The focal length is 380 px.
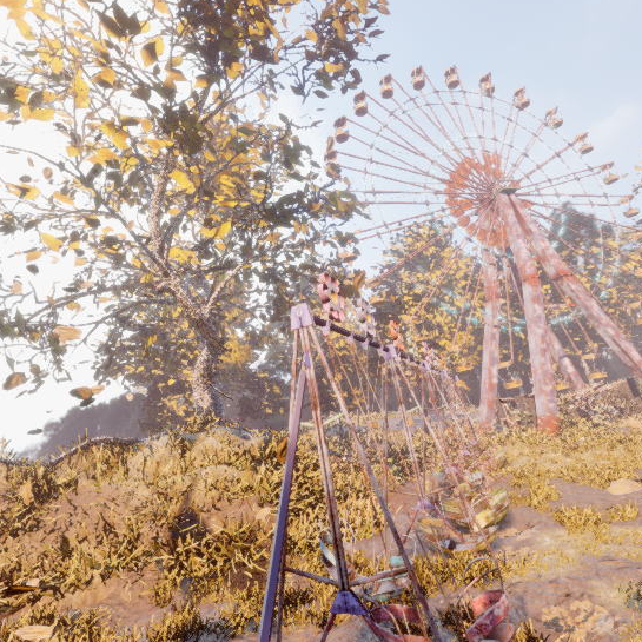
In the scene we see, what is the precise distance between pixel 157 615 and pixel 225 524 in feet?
9.54

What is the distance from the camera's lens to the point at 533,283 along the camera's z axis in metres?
40.3

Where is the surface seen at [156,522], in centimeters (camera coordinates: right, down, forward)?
(-594, 719, 1349)

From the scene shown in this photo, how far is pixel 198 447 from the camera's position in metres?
18.0

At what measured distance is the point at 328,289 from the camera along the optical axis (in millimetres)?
8375

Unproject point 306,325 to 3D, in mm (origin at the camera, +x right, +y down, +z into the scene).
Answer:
(-270, 73, 6717)

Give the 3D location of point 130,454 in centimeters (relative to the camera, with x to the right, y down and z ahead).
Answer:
(-935, 647, 1814)

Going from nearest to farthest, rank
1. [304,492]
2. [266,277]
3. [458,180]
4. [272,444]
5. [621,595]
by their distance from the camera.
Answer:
[621,595] < [304,492] < [272,444] < [266,277] < [458,180]

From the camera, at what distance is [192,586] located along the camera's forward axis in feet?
37.2

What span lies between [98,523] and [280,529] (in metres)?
12.4

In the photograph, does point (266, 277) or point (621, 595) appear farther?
point (266, 277)

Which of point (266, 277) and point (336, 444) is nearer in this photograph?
point (266, 277)

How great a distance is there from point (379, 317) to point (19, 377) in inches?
1824

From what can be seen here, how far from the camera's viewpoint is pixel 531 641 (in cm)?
698

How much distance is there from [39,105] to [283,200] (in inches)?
430

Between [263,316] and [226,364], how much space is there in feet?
72.5

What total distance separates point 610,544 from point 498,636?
6.45 m

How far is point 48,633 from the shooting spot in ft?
12.6

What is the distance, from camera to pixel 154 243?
20.0m

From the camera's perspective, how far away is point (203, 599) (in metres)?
10.5

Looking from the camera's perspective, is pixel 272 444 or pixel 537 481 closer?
pixel 272 444

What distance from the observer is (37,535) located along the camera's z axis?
13293mm

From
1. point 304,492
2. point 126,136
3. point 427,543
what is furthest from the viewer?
point 304,492
